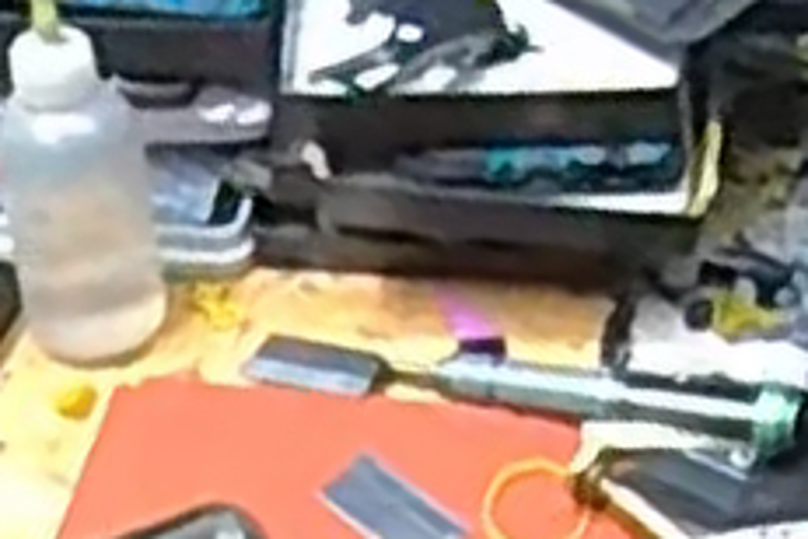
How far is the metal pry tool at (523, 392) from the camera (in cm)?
58.9
